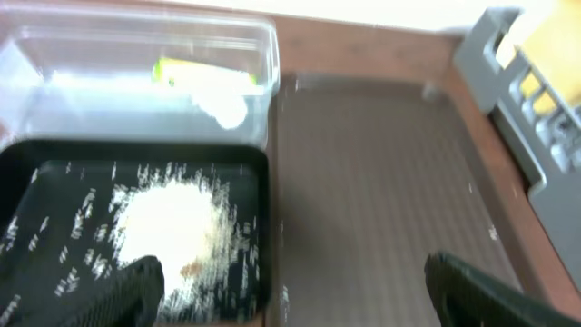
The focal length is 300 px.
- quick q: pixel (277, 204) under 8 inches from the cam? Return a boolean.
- false
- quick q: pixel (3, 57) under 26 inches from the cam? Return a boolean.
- true
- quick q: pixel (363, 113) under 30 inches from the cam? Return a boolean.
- true
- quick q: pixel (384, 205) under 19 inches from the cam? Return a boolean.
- true
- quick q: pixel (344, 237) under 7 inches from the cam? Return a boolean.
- false
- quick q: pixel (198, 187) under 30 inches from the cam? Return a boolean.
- true
